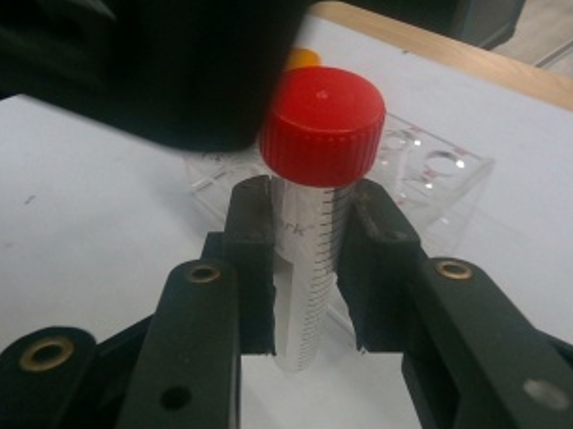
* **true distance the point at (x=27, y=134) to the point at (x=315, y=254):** 34 cm
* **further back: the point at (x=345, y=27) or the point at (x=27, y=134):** the point at (x=345, y=27)
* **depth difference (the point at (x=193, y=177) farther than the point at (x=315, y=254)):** 21 cm
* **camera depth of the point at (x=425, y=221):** 17 cm
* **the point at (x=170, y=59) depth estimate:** 4 cm
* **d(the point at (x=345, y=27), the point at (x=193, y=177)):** 33 cm
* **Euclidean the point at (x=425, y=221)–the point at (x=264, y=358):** 10 cm
